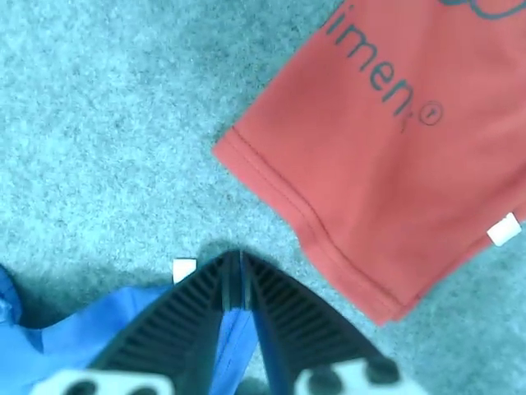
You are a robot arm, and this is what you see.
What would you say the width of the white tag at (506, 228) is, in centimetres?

About 1.1 cm across.

